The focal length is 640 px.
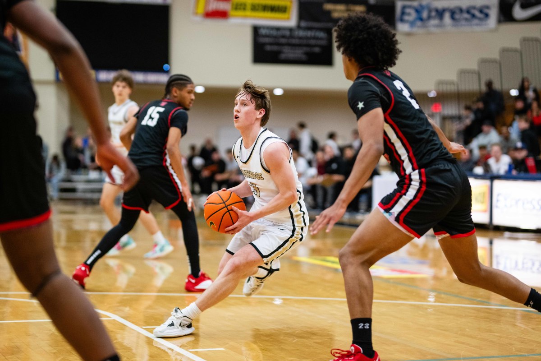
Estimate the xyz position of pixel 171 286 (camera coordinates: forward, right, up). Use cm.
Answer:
(620, -97, -103)

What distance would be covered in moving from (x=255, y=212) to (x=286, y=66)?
695 inches

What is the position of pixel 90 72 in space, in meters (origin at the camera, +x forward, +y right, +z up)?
(2.27, -0.64, 0.38)

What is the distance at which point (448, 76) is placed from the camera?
21.9m

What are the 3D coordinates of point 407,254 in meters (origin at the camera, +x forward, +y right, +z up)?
(8.89, 1.92, -1.04)

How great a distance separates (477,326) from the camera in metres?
4.70

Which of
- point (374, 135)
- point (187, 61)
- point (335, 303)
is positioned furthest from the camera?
point (187, 61)

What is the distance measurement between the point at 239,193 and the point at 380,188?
32.9 ft

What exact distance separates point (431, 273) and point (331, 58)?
15296 millimetres

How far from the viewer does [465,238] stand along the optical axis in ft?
12.6

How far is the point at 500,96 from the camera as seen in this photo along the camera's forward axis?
1830 cm

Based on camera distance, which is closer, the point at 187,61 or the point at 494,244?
the point at 494,244

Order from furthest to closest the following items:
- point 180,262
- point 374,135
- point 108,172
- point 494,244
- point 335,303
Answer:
point 494,244 → point 180,262 → point 335,303 → point 374,135 → point 108,172

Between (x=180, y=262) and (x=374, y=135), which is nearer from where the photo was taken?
(x=374, y=135)

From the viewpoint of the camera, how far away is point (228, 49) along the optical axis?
2103 cm

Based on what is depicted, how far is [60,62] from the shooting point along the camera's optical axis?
2.18 m

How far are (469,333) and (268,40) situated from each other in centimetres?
1759

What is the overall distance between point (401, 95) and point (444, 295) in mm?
2874

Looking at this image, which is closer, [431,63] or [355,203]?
[355,203]

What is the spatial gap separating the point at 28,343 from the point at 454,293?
3.80m

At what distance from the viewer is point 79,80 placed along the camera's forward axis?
221 centimetres

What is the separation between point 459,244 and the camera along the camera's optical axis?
152 inches

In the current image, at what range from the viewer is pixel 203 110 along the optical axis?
2361 centimetres
